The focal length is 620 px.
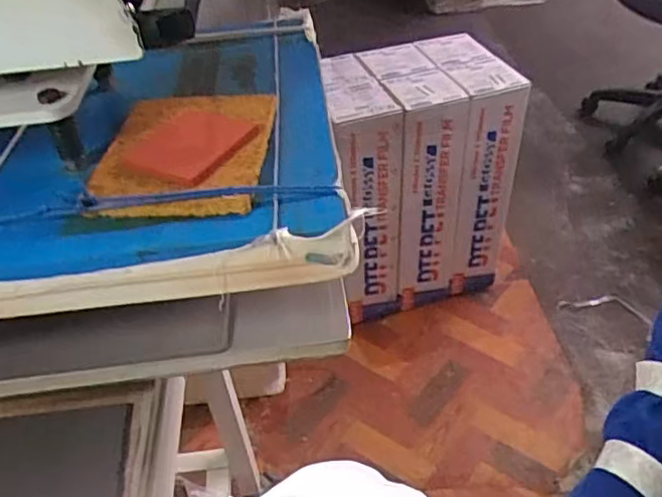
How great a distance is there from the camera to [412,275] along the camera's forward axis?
68.09 inches

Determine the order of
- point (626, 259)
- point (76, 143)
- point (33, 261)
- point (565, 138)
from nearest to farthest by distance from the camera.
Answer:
point (33, 261) < point (76, 143) < point (626, 259) < point (565, 138)

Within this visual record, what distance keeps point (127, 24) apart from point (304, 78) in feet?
0.711

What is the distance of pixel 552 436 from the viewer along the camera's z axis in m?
1.472

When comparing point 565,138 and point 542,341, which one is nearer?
point 542,341

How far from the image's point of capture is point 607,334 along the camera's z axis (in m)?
1.720

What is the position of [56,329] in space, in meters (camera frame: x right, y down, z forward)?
(-0.249, 0.074, 0.564)

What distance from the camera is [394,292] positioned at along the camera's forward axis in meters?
1.744

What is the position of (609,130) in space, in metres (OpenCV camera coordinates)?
(1.123, -0.477, 2.503)

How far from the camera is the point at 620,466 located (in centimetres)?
32.1

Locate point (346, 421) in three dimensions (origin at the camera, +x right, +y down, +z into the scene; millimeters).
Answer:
(38, 420, 1511)

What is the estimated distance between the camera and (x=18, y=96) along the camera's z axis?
50.1cm

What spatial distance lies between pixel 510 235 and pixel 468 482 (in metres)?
0.875

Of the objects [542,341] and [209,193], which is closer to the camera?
[209,193]

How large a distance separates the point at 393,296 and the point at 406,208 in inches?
11.97

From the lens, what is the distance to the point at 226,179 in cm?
50.0

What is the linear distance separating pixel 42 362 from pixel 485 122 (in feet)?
3.841

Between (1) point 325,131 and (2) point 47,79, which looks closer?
(2) point 47,79

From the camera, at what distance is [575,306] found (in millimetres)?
1787

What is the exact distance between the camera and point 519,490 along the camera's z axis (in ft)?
4.481

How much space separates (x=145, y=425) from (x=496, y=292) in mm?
1438

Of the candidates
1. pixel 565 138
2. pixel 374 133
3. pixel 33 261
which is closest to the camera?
pixel 33 261

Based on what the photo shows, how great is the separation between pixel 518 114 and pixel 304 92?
99.6 centimetres
